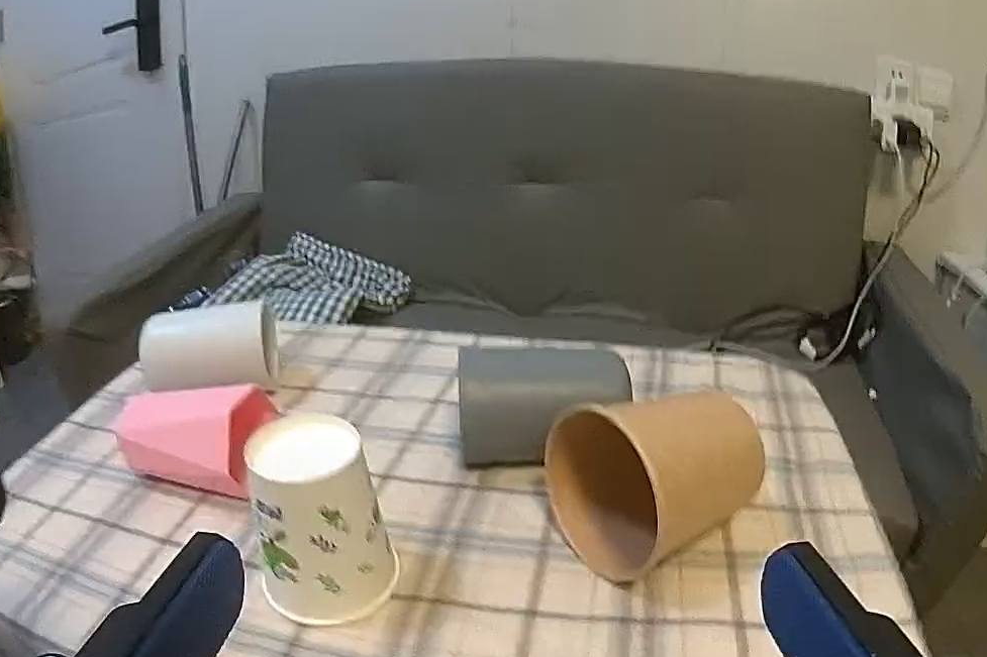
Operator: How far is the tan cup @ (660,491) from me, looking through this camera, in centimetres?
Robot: Approx. 25.4 cm.
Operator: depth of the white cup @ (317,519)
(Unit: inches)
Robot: Approx. 9.6 in.
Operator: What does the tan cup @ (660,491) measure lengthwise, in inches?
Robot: Approx. 4.5 in.
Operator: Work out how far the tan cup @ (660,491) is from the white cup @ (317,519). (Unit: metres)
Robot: Approx. 0.144 m.
